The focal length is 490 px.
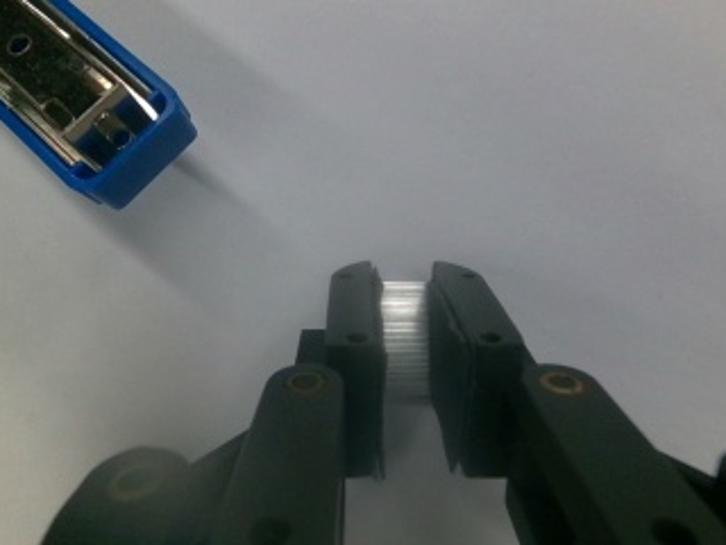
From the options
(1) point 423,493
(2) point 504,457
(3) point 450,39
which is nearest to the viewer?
(2) point 504,457

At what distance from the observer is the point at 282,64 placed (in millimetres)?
128

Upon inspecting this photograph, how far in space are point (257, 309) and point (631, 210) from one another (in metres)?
0.092

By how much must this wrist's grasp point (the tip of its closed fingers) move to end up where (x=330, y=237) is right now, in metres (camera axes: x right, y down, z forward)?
(-0.016, -0.015, 0.006)

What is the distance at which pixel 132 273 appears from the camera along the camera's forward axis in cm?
11.8

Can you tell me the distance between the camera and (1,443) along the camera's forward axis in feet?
0.362

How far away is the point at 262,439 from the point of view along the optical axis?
0.055m

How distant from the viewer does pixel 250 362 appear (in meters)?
0.113

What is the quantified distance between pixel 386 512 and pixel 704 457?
69mm

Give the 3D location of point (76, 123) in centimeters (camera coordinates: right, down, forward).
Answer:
(-4.8, -2.5, 8.2)

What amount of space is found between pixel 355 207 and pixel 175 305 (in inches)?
1.91

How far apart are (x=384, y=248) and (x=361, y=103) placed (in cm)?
3.9

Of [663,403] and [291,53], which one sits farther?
[291,53]

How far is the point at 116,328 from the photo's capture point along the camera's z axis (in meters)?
0.115

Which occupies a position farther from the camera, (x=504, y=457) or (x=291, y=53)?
(x=291, y=53)

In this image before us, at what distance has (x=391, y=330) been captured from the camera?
90mm

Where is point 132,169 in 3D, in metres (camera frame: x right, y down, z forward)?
(-0.042, -0.019, 0.090)

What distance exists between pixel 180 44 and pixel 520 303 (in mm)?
110

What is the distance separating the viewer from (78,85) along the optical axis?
3.37 inches

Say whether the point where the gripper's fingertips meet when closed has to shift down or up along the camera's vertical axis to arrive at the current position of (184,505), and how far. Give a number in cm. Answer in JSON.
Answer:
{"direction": "down", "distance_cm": 1.8}

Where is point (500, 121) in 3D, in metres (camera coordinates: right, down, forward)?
(0.034, -0.038, 0.123)

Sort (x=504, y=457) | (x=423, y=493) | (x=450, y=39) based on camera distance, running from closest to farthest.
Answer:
(x=504, y=457) < (x=423, y=493) < (x=450, y=39)

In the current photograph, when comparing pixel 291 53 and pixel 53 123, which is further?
pixel 291 53

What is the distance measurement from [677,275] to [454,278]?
0.061m

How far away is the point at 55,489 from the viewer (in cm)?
10.8

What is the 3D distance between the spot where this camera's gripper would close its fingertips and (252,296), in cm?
3.4

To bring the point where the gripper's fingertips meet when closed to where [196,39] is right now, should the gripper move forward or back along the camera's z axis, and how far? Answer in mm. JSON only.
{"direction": "forward", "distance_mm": 18}
